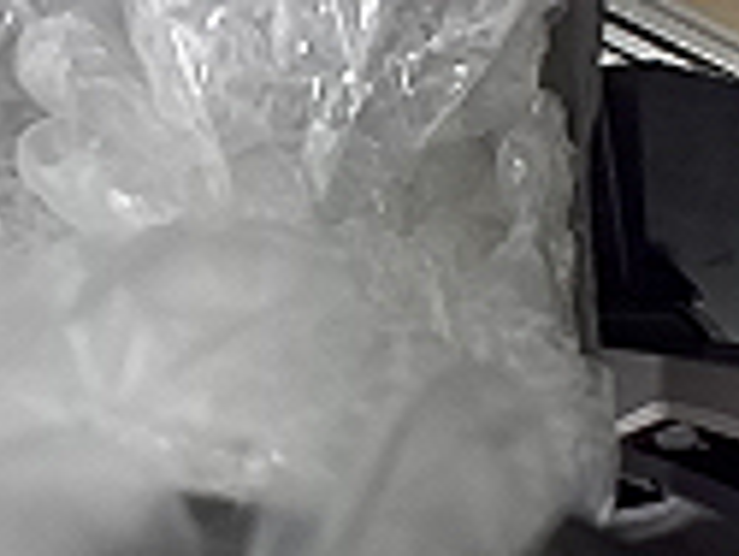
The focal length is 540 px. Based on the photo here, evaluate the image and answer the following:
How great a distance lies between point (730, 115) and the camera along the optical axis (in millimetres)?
541

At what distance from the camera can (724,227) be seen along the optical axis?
20.68 inches

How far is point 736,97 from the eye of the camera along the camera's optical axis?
528 mm

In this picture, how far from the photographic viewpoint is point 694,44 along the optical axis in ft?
2.702

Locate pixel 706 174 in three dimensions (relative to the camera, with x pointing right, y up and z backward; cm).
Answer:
(34.5, 10.6, -53.0)

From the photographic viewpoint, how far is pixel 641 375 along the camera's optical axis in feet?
0.982

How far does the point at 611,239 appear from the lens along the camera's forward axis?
51.8 cm

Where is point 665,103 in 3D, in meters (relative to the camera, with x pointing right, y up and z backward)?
(0.309, 0.183, -0.545)

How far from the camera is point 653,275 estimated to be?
50.8 cm

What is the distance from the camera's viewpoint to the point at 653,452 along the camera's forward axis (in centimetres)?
29.4

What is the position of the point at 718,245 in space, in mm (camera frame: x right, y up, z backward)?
(352, 33, -522)

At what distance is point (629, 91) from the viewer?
0.543 m
